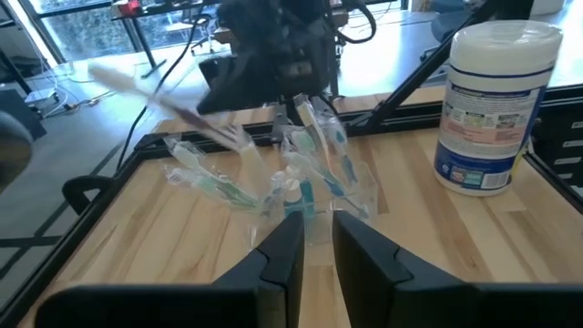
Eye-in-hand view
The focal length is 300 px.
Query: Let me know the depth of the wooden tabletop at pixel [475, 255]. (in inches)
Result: Around 13.8 in.
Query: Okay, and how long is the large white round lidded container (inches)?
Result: Roughly 8.9 in at its longest.
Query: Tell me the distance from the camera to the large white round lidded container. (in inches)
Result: 13.2 in from the camera.
